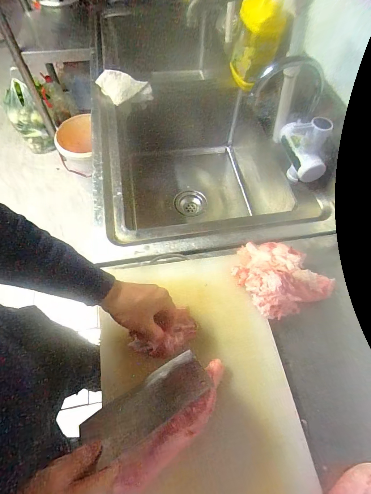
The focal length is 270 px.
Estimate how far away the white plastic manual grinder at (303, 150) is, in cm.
64.8
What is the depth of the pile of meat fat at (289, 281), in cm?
51.0
